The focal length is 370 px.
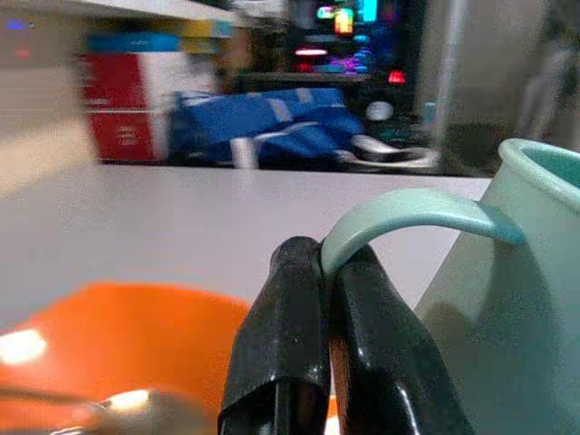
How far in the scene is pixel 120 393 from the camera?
225mm

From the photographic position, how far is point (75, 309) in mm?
251

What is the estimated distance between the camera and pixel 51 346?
0.232m

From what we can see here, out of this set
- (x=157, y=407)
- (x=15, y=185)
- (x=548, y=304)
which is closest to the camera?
(x=548, y=304)

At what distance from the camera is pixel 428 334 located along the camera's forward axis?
0.226ft

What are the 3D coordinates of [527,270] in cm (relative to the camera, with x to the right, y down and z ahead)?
(5.1, 1.2, 8.0)

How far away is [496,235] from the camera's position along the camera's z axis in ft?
0.268

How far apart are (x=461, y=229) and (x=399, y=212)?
0.053ft

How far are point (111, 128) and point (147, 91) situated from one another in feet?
0.381

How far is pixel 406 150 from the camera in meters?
0.764

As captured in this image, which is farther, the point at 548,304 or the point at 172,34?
the point at 172,34

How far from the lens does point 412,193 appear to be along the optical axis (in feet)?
0.280

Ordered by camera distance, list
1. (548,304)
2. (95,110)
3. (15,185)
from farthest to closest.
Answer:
(95,110), (15,185), (548,304)

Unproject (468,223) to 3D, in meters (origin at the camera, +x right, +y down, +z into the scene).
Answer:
(0.039, 0.002, 0.082)

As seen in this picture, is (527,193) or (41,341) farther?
(41,341)

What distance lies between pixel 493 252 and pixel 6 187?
72.6cm

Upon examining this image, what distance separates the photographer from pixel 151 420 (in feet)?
0.683

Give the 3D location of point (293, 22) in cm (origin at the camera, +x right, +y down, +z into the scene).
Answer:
(-0.2, -60.5, 115.4)

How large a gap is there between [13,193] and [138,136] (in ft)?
0.830

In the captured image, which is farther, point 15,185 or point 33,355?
point 15,185

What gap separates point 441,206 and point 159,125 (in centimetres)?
77.8

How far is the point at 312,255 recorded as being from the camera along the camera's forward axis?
0.081m

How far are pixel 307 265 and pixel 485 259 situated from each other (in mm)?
46
